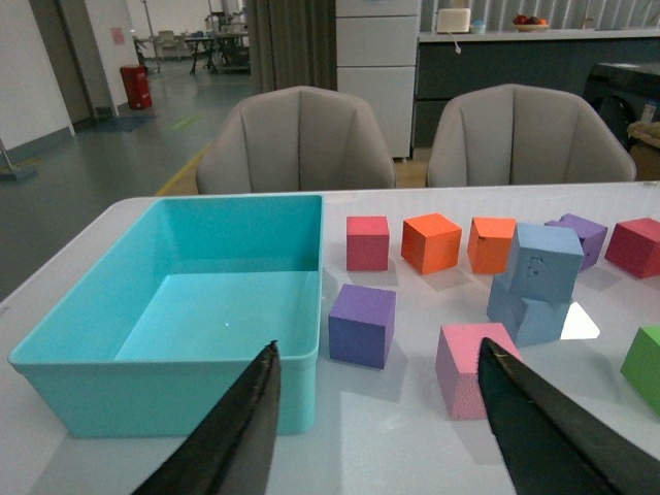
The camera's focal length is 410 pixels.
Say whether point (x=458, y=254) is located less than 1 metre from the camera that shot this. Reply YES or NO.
YES

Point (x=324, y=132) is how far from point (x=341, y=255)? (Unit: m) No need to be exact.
0.50 metres

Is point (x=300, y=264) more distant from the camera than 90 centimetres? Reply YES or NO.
NO

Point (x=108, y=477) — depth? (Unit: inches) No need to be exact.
13 inches

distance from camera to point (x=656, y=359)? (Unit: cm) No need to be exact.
37 centimetres

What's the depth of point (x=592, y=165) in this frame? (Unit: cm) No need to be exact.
96 centimetres

